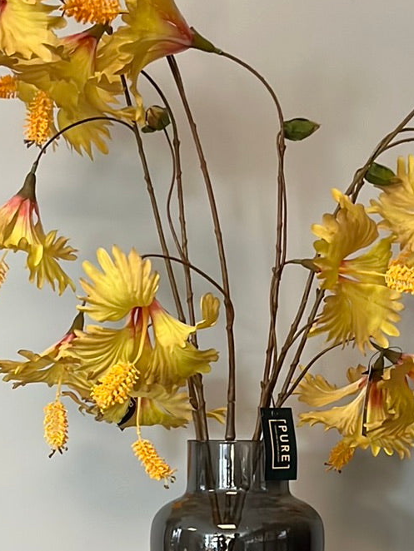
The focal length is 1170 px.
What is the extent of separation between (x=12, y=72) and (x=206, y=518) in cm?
49

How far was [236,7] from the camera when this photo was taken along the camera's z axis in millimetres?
1169

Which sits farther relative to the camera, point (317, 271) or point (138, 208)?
point (138, 208)

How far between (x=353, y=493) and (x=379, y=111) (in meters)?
0.38

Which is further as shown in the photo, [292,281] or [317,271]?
[292,281]

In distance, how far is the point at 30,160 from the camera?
3.76 feet

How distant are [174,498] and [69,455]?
0.11 metres

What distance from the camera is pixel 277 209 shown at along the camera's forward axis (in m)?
1.12

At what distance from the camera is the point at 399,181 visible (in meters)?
0.95

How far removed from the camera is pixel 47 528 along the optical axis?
1112 millimetres

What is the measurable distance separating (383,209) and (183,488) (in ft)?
1.12

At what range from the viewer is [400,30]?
1170 mm

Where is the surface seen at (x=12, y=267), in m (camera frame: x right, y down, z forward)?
(-0.18, -0.01, 1.13)

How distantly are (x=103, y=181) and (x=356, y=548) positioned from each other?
0.43 m

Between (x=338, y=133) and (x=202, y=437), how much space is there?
1.21ft

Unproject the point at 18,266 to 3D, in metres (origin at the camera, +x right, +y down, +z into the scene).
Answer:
(-0.18, -0.01, 1.14)

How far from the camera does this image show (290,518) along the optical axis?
927mm

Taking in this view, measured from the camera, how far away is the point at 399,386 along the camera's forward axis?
93 centimetres

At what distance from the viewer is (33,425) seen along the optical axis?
3.68 feet

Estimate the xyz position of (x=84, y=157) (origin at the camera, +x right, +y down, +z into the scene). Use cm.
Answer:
(-12, -11, 115)
